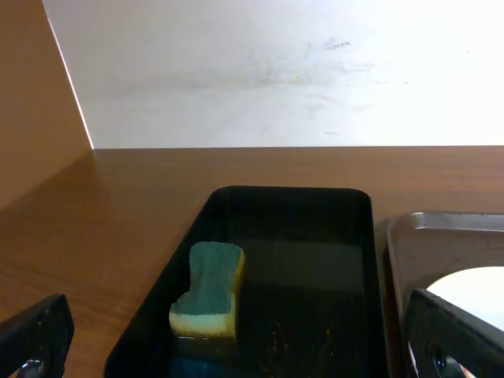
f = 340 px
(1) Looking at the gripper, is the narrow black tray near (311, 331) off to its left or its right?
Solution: Easy: right.
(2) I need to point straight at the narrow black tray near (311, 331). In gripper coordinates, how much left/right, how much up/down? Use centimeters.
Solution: Shift 5.9 centimetres to the right and 15.9 centimetres down.
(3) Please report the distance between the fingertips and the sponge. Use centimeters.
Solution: roughly 19.4 centimetres
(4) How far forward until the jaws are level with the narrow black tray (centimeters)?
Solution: Roughly 13.3 centimetres ahead of the tips.
